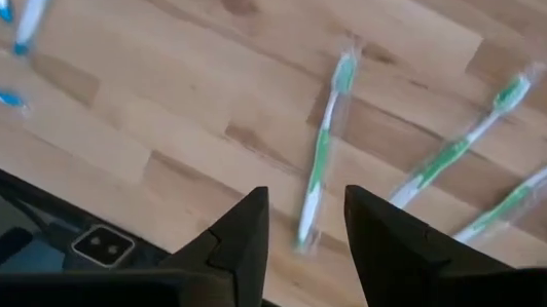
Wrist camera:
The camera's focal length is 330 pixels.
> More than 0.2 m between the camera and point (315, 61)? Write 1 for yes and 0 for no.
1
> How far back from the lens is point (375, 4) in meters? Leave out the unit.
0.275
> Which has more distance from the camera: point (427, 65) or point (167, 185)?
point (167, 185)
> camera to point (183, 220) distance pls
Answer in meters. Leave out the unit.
0.335
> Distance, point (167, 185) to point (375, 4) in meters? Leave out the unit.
0.253
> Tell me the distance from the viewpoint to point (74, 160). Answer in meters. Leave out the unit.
0.333
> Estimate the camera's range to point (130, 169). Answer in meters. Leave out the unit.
0.329
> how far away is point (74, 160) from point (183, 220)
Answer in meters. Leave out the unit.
0.124
